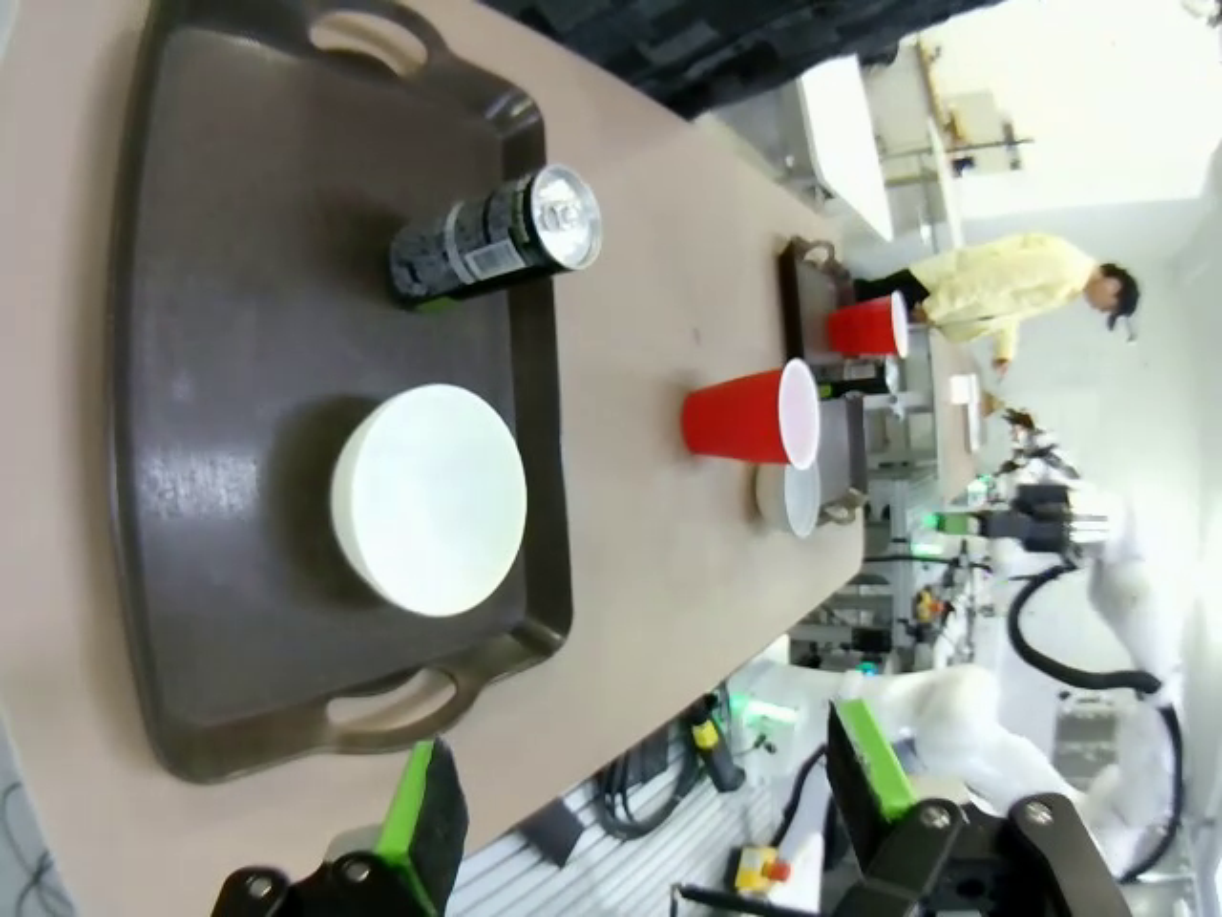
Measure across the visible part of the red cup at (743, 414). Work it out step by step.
Actual span ≈ 13.0 cm
Endpoints: (682, 414), (818, 414)
Span in the image = 818 - 682 = 136 px
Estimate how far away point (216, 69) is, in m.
0.277
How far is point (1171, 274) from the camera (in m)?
3.173
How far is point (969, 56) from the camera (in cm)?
360.9
